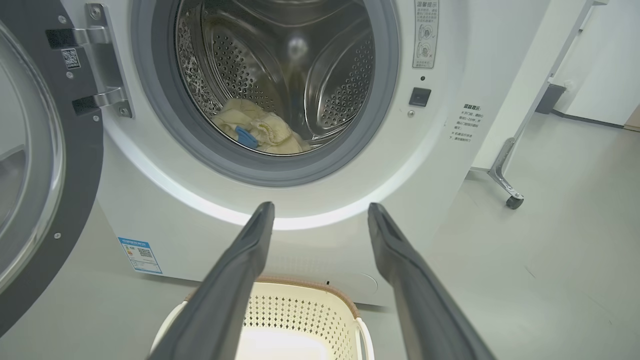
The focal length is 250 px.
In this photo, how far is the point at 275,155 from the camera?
42.9 cm

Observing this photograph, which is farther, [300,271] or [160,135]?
[300,271]

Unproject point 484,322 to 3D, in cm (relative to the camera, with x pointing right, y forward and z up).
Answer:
(38.1, 55.9, -34.7)

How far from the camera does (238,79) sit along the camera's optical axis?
0.644m

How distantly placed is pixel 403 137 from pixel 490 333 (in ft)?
1.728

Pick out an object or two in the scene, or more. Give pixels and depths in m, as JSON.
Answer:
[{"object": "perforated steel drum", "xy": [345, 85], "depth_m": 0.661}]

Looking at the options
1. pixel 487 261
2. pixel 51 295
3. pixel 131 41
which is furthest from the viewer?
pixel 487 261

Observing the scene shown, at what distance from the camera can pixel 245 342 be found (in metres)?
0.457

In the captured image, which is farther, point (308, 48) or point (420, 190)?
point (308, 48)

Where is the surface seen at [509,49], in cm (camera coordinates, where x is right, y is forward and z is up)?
(20.4, 25.7, 13.5)

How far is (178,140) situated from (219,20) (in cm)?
38.4

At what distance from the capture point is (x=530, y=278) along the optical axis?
67.7cm

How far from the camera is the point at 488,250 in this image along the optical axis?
2.454 feet

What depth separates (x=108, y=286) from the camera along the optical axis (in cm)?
51.1

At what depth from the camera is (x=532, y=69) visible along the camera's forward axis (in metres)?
0.848

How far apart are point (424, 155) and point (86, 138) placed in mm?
429

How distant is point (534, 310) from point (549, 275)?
0.168 meters

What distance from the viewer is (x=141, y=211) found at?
0.409m
